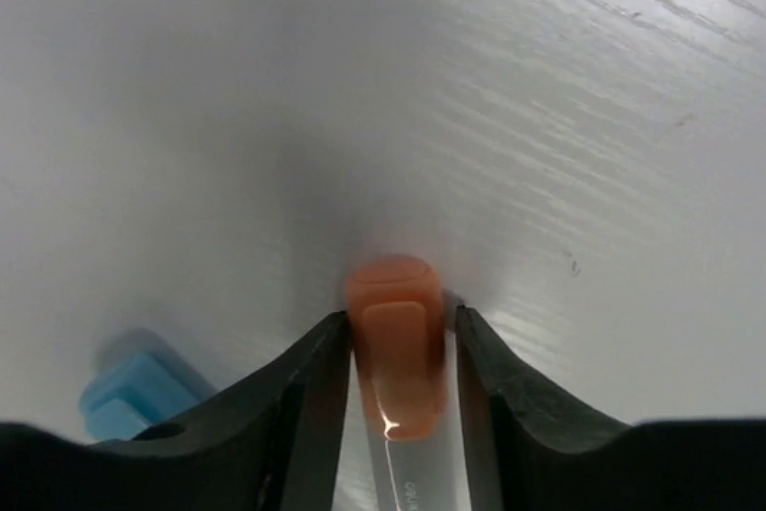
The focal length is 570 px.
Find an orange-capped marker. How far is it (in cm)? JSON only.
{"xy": [395, 307], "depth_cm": 13.2}
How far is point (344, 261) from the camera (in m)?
0.15
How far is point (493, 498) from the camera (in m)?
0.06
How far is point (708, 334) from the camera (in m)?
0.16
